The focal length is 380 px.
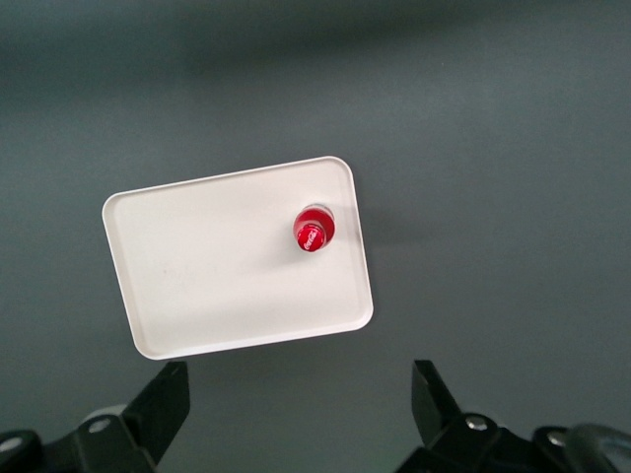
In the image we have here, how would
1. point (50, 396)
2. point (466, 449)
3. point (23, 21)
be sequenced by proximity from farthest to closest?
point (50, 396), point (23, 21), point (466, 449)

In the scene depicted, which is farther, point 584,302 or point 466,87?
point 584,302

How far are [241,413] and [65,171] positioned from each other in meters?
0.469

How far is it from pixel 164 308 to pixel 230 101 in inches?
13.22

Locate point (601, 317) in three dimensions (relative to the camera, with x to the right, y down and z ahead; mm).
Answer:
(448, 129, 599)

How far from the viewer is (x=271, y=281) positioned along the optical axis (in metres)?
0.590

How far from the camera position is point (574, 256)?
23.03 inches

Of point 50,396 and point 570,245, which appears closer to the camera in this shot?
point 570,245

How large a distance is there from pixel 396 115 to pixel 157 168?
365 millimetres

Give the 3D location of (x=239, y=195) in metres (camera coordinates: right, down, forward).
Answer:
(-0.122, -0.062, 0.572)

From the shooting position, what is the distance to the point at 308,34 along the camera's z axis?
54.1 cm

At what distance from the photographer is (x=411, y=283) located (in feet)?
1.940

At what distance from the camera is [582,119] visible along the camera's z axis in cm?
55.6

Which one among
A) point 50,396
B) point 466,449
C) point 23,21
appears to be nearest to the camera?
point 466,449

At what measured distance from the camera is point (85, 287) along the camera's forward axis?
59.6cm

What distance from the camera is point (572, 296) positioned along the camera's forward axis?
1.948ft

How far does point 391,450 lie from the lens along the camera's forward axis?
0.631 metres

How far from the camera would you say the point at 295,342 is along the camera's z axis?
60.6 cm

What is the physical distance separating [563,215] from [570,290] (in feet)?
0.394

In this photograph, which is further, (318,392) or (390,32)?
(318,392)

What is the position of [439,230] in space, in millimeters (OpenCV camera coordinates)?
(182, -11, 579)

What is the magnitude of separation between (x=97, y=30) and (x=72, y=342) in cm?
48.1

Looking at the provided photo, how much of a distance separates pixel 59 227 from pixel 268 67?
403 mm
